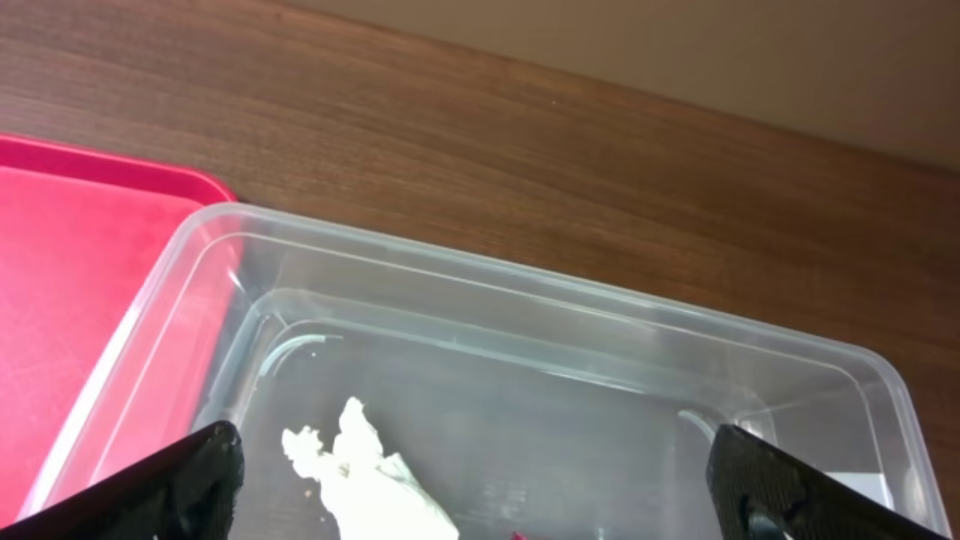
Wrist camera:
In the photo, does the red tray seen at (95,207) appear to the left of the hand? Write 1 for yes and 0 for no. 1
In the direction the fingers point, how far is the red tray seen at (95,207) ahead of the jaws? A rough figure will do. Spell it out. Twenty centimetres
